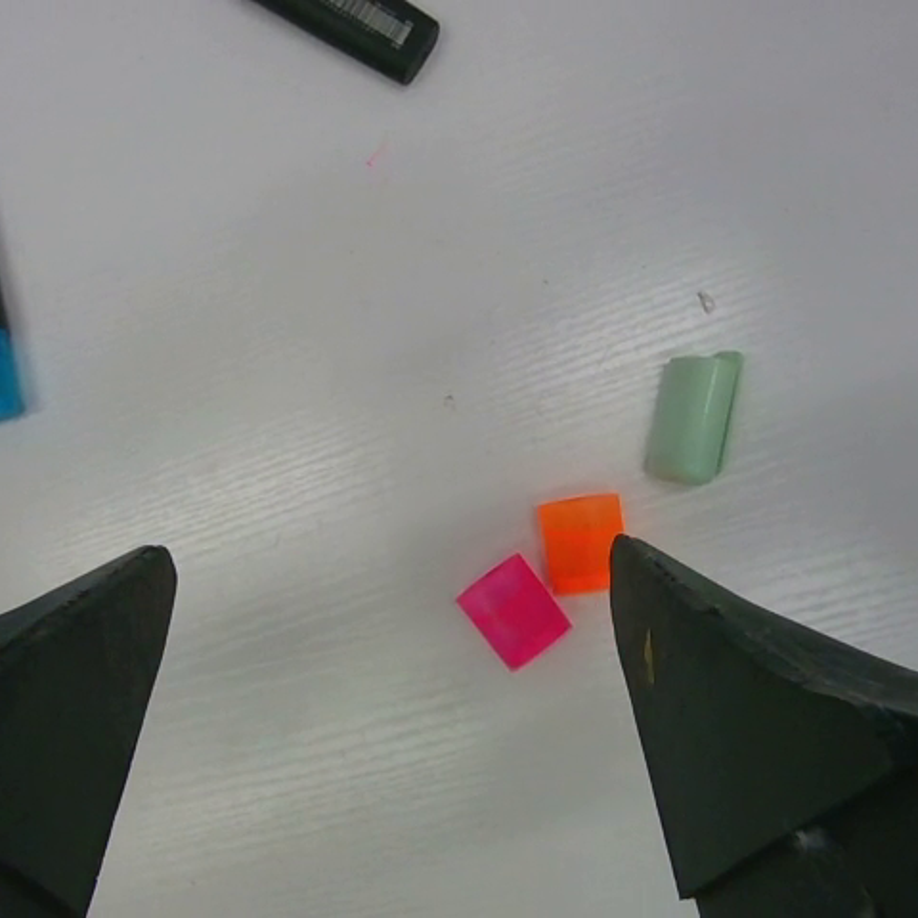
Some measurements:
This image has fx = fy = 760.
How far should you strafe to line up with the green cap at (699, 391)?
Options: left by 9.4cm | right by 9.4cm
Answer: right by 9.4cm
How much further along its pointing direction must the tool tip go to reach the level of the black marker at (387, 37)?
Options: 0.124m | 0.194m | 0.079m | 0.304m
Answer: 0.194m
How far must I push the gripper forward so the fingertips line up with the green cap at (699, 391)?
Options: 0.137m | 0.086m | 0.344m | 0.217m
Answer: 0.086m
